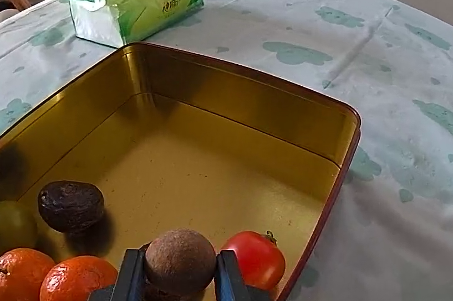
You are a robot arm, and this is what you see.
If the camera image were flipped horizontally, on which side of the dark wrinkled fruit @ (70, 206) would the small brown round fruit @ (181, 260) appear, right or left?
Left
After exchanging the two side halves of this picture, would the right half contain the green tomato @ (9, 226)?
Yes
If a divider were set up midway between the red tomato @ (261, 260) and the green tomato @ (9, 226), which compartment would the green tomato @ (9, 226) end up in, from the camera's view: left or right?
Left
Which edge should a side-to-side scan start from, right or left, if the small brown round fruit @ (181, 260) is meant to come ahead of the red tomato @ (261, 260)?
Left
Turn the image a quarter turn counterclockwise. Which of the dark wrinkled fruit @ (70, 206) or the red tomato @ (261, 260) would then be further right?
The red tomato
